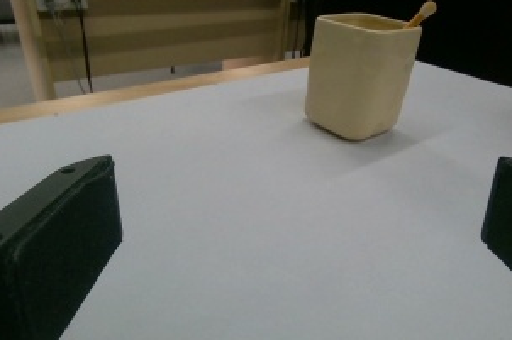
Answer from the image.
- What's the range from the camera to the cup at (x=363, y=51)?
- ~32.9 centimeters
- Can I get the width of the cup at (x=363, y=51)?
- ~10.0 centimeters
